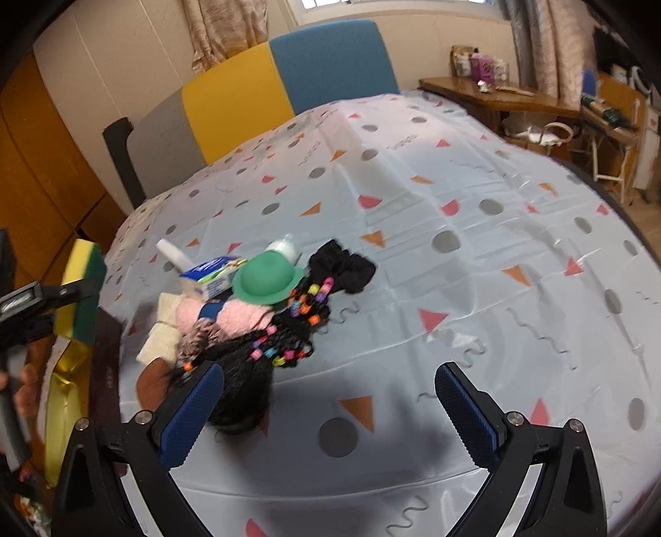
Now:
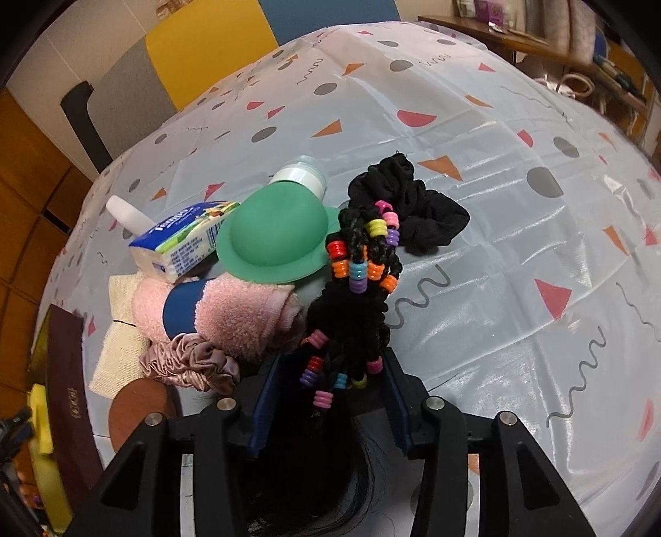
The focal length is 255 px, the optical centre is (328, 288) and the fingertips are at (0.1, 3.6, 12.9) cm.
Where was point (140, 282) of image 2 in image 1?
[183, 299]
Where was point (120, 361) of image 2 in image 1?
[160, 345]
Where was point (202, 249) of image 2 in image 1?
[224, 284]
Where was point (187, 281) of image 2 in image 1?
[213, 301]
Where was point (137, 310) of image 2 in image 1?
[181, 314]
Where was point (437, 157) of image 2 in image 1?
[374, 231]
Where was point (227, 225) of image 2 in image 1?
[239, 273]
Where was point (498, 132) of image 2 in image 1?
[423, 208]
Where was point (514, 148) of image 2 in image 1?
[430, 219]
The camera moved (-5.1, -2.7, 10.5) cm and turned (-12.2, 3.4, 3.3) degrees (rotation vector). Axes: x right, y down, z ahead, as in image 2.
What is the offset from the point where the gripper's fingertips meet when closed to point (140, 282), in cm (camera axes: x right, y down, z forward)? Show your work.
Match in image 1: (183, 299)
Lens distortion: too large to triangulate
Depth: about 14.7 cm
Right of the camera: about -13.6 cm
Down from the camera: about -0.4 cm
Offset = (right, down, depth) - fingertips = (-13.6, -0.4, 14.7) - (0.1, 3.6, 12.9) = (-13.7, -4.0, 1.8) cm
Is that point where the fingertips would close? no
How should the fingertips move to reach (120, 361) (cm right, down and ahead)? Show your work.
Match in image 1: (160, 345)
Lens distortion: large, but it has little effect on this depth
Corrected for the turn = (160, 345) rotated by (12.2, -3.4, -3.3) degrees = (145, 301)
Disparity in y = 301 - 361 = -60 px
Pixels from centre = 301 - 288 = 13 px
Depth = (focal length * move down - pixels from centre * move ahead) / disparity = (255 * (-2.7) - 13 * 10.5) / (-60) = (-688.5 - 136.5) / (-60) = -825 / (-60) = 13.8 cm
Right of the camera: about -15.7 cm
Down from the camera: about 5.5 cm
Offset = (right, down, depth) - fingertips = (-15.7, 5.5, 13.8) - (0.1, 3.6, 12.9) = (-15.8, 1.9, 0.9) cm
Is that point where the fingertips would close? no
